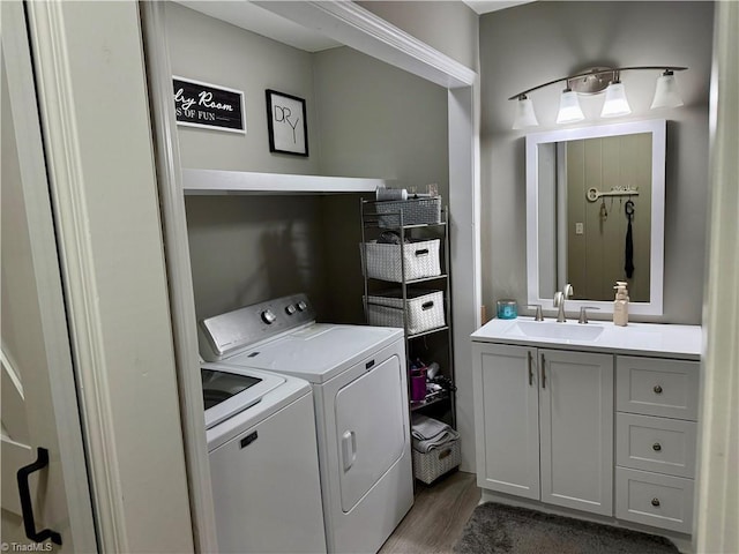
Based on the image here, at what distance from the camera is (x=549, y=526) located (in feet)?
8.12

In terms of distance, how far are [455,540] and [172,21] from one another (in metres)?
2.70

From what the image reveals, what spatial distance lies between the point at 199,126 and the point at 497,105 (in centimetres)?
156

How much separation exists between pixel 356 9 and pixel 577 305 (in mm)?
1869

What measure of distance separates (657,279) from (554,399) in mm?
793

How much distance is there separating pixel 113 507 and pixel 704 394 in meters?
1.05

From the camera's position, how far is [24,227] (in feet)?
3.31

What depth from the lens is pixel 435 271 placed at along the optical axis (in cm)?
285

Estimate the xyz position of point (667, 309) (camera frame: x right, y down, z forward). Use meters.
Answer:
(1.47, 0.16, 2.59)

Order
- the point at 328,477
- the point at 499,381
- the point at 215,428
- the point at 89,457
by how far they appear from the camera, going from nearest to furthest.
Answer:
the point at 89,457, the point at 215,428, the point at 328,477, the point at 499,381

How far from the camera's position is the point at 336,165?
3291 mm

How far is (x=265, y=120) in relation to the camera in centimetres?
290

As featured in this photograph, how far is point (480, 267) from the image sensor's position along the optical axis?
297 centimetres

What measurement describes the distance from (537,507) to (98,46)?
2.62 metres

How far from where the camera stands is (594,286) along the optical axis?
2.75m

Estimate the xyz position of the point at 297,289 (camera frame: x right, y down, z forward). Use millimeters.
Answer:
(-427, 72, 3117)

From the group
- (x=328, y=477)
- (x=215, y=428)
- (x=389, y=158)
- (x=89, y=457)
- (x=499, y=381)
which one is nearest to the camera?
(x=89, y=457)

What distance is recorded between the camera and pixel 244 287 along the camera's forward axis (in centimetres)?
272

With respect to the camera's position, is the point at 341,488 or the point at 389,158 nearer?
the point at 341,488

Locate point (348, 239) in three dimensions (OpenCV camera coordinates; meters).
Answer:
(-0.13, -0.23, 3.28)

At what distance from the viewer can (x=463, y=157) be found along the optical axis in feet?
9.25

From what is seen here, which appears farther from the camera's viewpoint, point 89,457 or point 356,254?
point 356,254

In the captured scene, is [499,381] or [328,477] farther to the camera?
[499,381]
